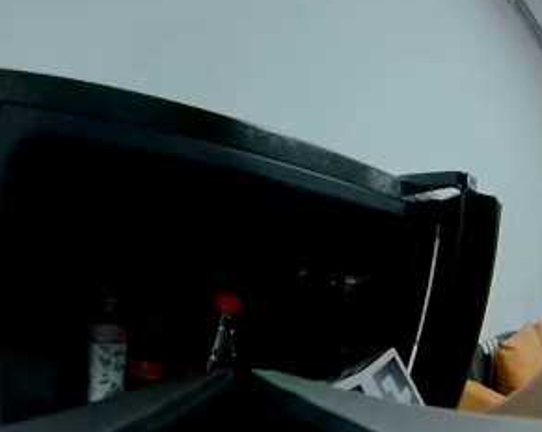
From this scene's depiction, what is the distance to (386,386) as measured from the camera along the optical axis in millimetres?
176

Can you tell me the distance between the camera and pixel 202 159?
0.16 meters

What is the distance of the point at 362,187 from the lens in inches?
8.55

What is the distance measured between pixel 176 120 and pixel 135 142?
0.086ft

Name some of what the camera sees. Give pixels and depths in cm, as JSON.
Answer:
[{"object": "pale label", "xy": [105, 358], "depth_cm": 33.6}]

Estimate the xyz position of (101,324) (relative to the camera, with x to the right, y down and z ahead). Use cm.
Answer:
(-24.7, 15.9, 34.8)

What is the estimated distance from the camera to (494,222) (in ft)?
0.74

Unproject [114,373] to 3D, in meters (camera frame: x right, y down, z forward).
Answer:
(-0.232, 0.236, 0.344)

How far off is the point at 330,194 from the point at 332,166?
2.0cm

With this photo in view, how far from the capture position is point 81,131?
0.412 ft

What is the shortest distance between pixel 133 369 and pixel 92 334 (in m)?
0.09

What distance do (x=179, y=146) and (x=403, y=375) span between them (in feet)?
0.75

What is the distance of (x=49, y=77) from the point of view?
116 mm

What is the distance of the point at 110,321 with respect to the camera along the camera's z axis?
1.176 feet

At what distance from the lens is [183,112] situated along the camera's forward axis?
5.96 inches
